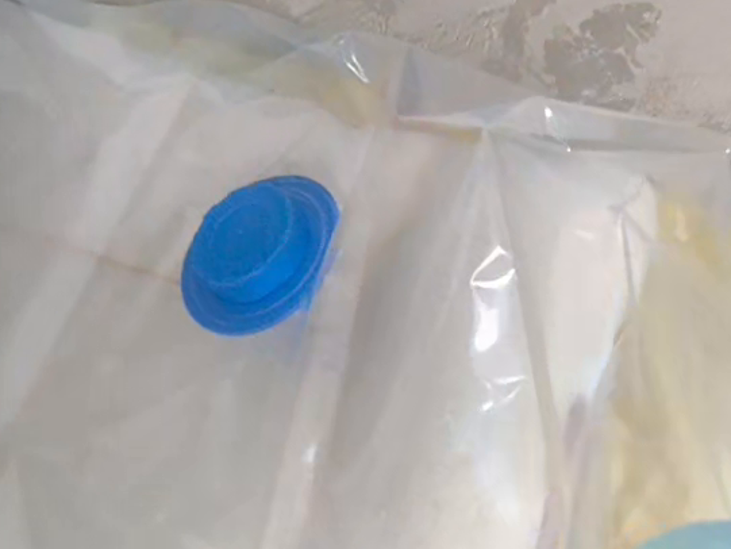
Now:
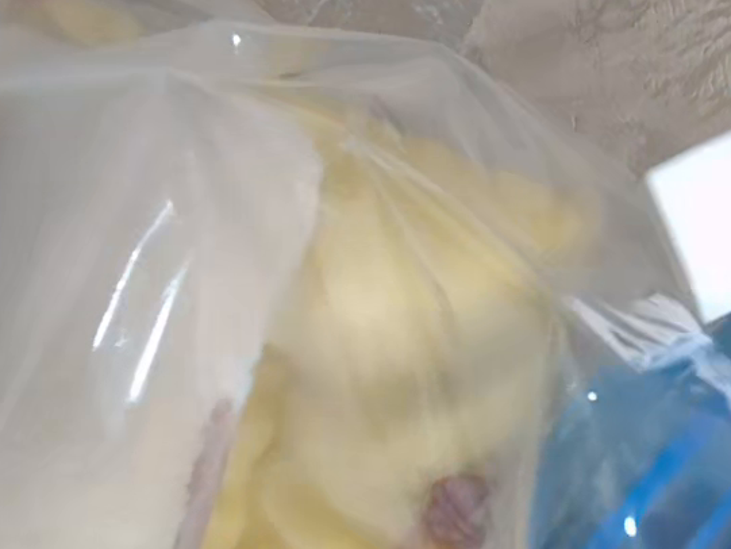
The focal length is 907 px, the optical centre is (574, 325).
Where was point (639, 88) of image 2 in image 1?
out of view
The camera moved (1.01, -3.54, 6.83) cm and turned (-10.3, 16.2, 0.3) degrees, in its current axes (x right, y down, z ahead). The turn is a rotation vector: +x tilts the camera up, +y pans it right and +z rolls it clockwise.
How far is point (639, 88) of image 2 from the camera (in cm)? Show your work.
In image 1: out of view, so can't triangulate
Estimated depth ≈ 33.5 cm
